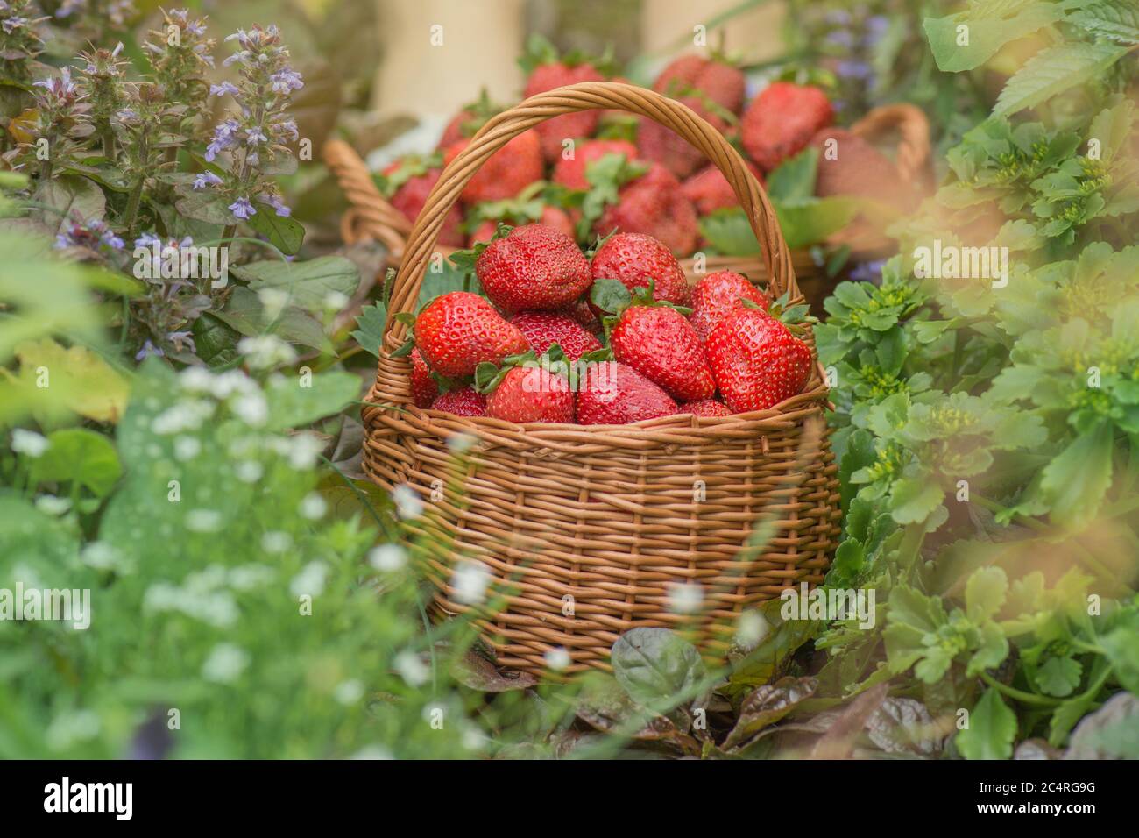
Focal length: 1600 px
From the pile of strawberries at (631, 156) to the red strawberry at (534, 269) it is eight inches.
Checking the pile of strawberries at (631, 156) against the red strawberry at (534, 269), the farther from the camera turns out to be the pile of strawberries.
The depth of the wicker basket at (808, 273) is twenty-eight inches.
